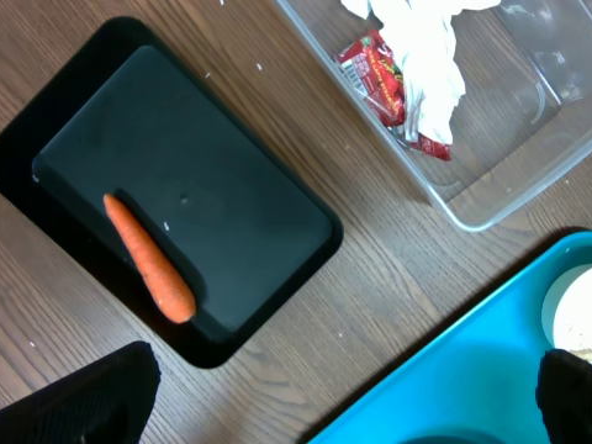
<question>Measuring each object's horizontal distance from the right edge of the image, which is closer, the carrot or the red wrapper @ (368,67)?</question>
<answer>the red wrapper</answer>
<question>If the photo were rotated a quarter turn counterclockwise, would the carrot end up nearer the top or bottom?</question>
<answer>bottom</answer>
<question>Suppose someone pokes the black tray @ (123,131) so it slides right in the picture; does it go away from the centre or toward the centre of the frame?</question>
<answer>toward the centre</answer>
